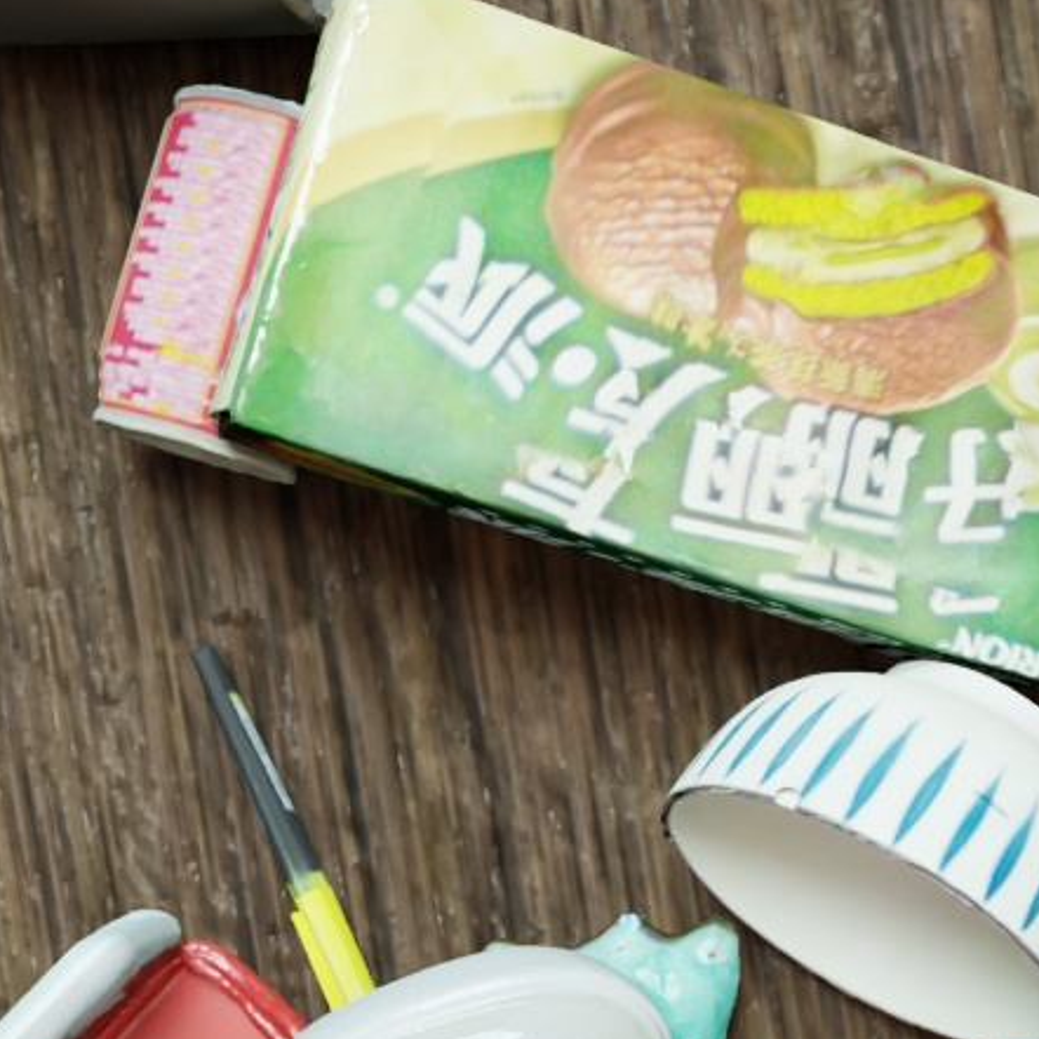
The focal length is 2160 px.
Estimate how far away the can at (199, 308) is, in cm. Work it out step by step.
Edges: (201, 86), (194, 461)
True span ≈ 10.5 cm
Span in the image = sqrt((201 - 194)^2 + (461 - 86)^2) = 375 px
Depth = focal length * true span / span in the image = 2160 * 10.5 / 375 = 60.5 cm
